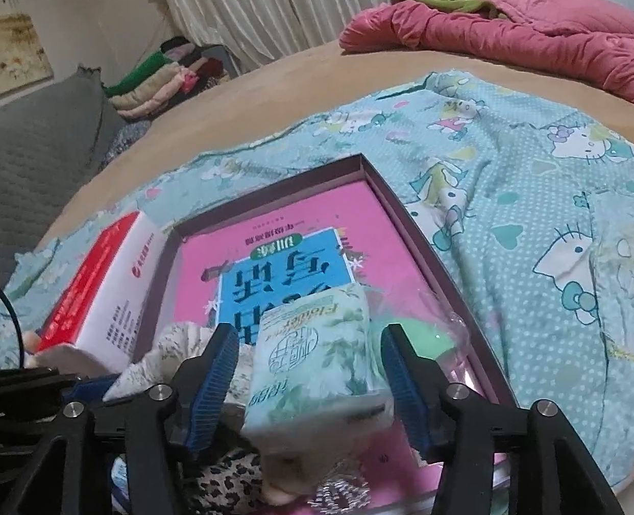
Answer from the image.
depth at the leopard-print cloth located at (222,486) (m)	0.122
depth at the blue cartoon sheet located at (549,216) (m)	0.200
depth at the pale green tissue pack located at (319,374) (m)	0.106
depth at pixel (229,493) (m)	0.119
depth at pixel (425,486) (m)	0.118
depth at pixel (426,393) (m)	0.076
